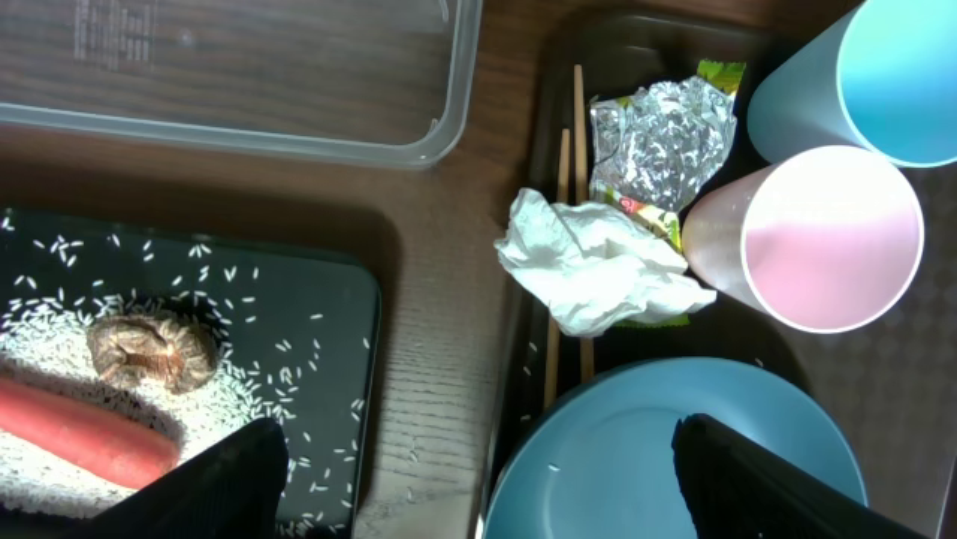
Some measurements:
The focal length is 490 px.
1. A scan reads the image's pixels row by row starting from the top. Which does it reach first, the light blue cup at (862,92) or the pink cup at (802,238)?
the light blue cup
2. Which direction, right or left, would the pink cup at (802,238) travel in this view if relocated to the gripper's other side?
left
